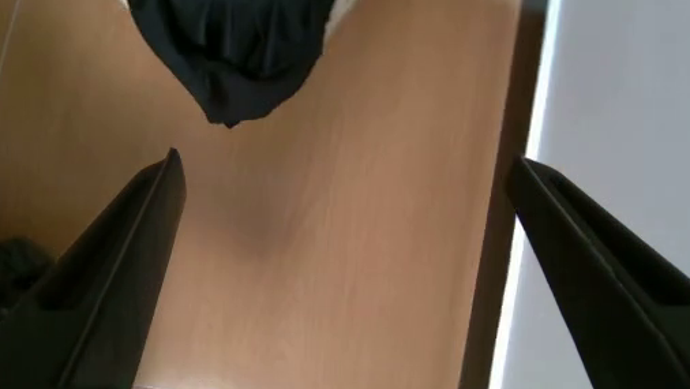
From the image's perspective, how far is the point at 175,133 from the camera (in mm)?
686

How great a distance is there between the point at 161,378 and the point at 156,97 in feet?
1.427

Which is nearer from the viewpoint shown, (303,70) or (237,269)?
(303,70)

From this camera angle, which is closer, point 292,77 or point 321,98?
point 292,77

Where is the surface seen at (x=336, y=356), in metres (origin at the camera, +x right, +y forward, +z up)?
(-0.013, 0.694, -0.252)

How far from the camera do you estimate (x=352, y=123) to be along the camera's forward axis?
2.385 feet

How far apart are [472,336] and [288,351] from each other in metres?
0.290

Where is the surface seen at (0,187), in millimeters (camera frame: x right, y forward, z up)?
(-524, 640, 10)

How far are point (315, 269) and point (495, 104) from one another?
406 mm

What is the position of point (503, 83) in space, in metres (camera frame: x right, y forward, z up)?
(0.268, 0.767, 0.187)

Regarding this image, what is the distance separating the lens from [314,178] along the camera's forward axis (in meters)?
0.711

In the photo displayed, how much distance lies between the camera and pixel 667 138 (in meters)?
0.459

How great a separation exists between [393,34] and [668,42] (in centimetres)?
38.6

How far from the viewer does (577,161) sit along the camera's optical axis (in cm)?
59.0

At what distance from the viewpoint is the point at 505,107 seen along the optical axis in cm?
76.0

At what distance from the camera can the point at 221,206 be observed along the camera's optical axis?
68.7cm

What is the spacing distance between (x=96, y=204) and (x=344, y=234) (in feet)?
1.269

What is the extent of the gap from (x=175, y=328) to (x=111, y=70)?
0.417 m

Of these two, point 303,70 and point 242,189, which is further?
point 242,189

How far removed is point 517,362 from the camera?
2.041 ft

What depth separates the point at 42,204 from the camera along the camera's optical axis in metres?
0.647
